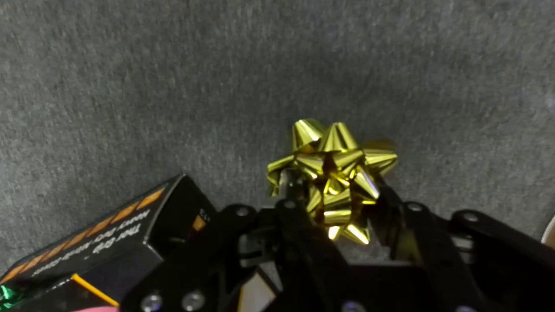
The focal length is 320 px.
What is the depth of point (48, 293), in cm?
13.5
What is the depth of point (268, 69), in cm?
15.0
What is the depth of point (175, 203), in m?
0.15
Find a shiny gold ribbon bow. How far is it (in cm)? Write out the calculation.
Position in the image: (340, 166)
Edge pixels: (275, 160), (379, 195)
Size in the image = √((379 - 275)² + (195 - 160)²) = 110 px
Actual size ≈ 5.4 cm
Distance from the camera = focal length × actual size / size in the image = 320 × 5.4 / 110 = 15.7 cm
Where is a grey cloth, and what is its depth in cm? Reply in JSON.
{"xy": [157, 89], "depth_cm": 15.6}
